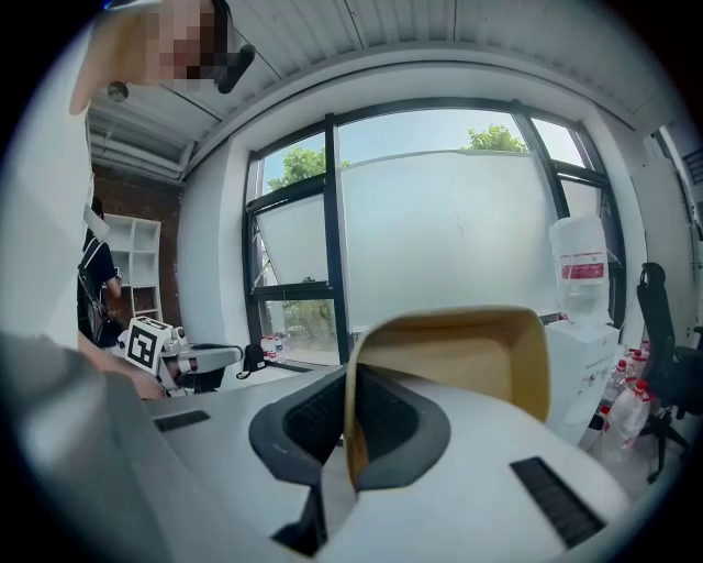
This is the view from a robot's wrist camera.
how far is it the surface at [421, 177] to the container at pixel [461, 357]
Around 1213 mm.
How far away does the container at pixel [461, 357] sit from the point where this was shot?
Somewhere near 120 mm.
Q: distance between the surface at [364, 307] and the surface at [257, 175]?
My estimate is 1603 mm.
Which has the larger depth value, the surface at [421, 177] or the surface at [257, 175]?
Probably the surface at [257, 175].
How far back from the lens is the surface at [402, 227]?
About 1058 mm from the camera.
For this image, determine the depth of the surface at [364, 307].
Somewhere near 1168 mm.
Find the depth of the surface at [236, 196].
It's about 1199 mm away.
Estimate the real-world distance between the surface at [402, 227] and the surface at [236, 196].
1429 mm or so.
